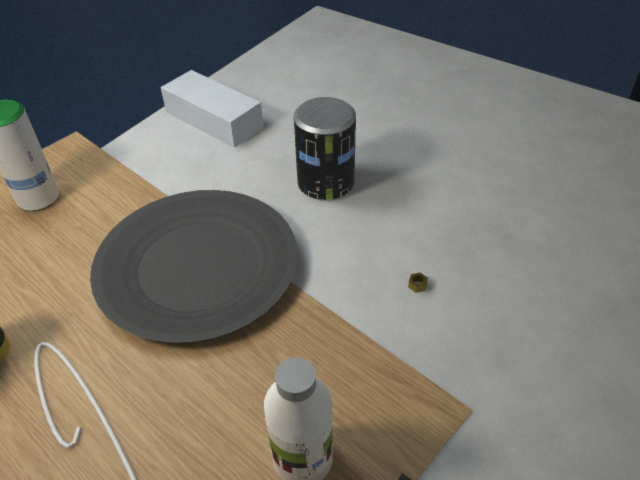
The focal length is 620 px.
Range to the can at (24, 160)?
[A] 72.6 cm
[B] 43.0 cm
[A]
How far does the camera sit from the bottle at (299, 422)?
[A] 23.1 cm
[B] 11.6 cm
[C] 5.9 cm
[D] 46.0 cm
[D]
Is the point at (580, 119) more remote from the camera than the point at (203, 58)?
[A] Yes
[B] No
[B]
